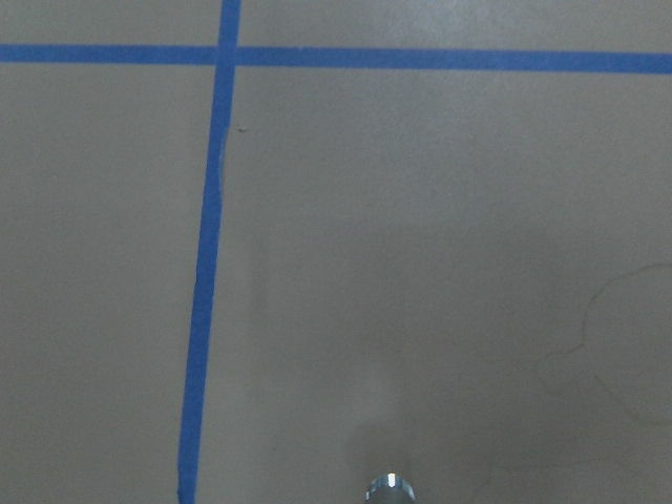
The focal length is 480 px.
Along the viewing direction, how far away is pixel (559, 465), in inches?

8.0 inches

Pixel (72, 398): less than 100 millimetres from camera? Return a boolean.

false

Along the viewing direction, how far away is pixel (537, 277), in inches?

8.2 inches

